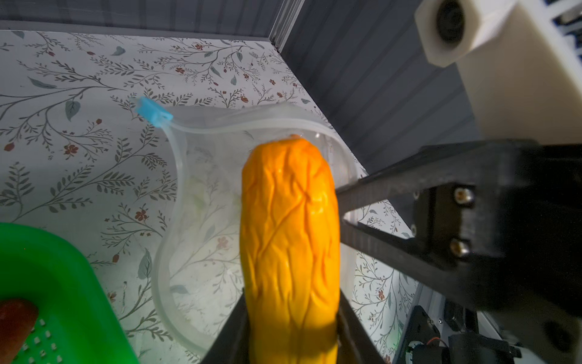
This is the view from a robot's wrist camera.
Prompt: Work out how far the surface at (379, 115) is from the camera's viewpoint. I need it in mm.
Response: ~542 millimetres

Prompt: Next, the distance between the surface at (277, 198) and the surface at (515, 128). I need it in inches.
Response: ~4.6 inches

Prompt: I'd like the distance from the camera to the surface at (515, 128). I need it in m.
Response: ~0.097 metres

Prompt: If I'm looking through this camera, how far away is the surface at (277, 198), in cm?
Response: ~6.8 centimetres

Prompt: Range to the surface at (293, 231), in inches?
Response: ~2.7 inches

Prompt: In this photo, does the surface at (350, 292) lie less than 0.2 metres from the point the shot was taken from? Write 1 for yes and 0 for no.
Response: 0

